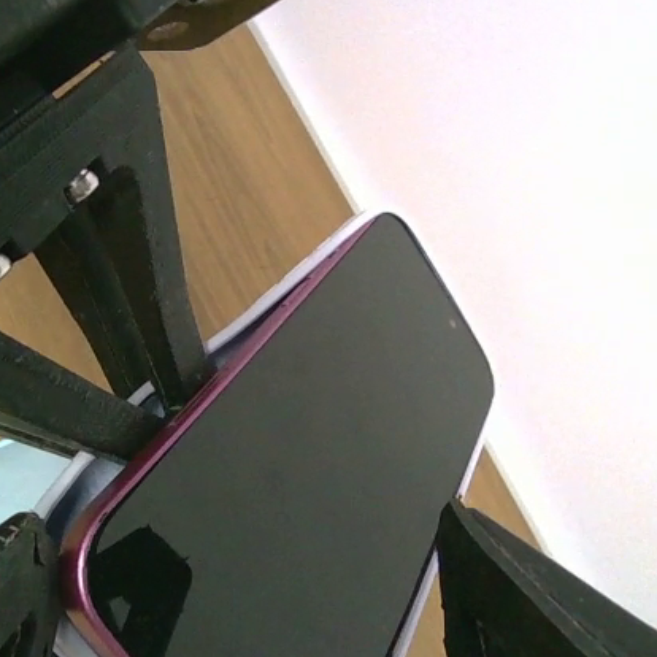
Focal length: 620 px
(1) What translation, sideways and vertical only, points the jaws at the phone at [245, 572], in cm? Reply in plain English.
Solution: The lateral and vertical move bringing the gripper in line with the phone at [245, 572] is 0.1 cm left and 1.8 cm down.
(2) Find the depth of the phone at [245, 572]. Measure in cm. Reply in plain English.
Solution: From where the picture was taken, the phone at [245, 572] is about 11.3 cm away.
